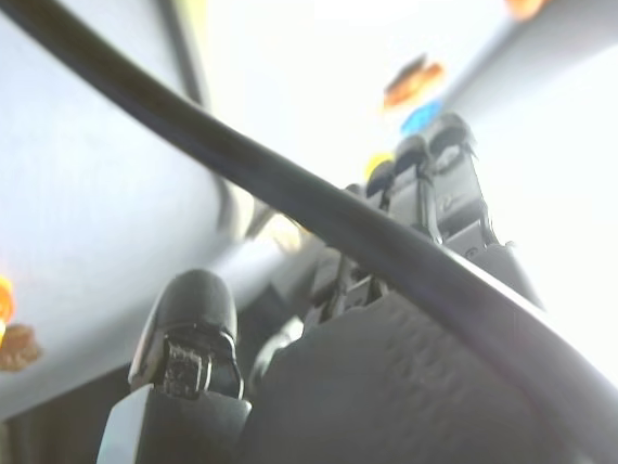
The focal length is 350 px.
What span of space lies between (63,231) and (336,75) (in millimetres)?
232

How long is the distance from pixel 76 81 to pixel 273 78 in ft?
0.374

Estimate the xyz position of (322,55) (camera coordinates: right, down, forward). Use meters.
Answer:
(0.010, -0.123, 0.246)

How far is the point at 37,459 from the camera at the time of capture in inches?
25.19

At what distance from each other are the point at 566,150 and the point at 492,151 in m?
0.080

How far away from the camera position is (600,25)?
0.328 meters

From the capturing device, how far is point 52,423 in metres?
0.661

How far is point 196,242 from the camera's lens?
0.411 metres

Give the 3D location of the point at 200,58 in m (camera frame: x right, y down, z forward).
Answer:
(-0.053, -0.085, 0.177)

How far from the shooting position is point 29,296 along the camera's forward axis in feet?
1.027

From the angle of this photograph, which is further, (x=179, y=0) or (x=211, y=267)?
(x=211, y=267)

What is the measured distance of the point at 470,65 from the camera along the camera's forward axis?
0.387 metres

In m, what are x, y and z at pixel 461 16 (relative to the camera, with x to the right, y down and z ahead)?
(0.131, -0.186, 0.295)

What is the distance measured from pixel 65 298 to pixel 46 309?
0.061ft

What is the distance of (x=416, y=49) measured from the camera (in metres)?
0.302

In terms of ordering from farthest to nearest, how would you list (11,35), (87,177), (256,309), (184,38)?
(256,309) > (87,177) > (184,38) > (11,35)

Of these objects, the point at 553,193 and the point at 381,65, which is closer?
the point at 381,65

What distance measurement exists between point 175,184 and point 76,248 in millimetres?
93

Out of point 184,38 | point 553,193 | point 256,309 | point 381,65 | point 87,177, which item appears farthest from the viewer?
point 256,309

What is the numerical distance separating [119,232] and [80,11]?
19.3cm

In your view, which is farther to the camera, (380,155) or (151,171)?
(380,155)

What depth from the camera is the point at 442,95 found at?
412 millimetres

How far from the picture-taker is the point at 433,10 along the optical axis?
10.50 inches
